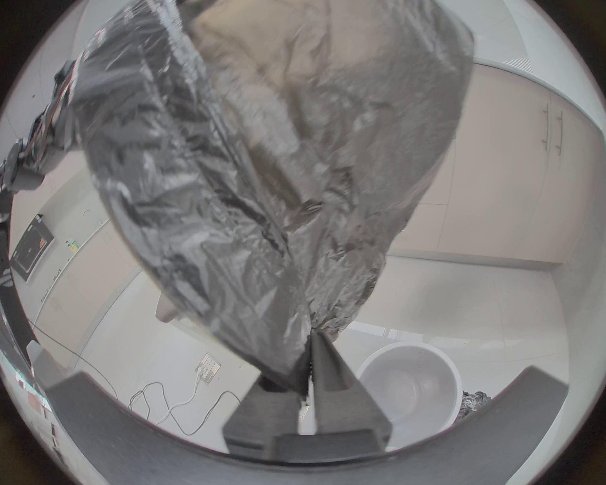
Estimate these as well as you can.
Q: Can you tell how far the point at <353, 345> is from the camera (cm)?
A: 51.9 centimeters
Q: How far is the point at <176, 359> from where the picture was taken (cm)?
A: 63.2 centimeters
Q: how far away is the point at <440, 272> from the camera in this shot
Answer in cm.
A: 60.5 centimeters
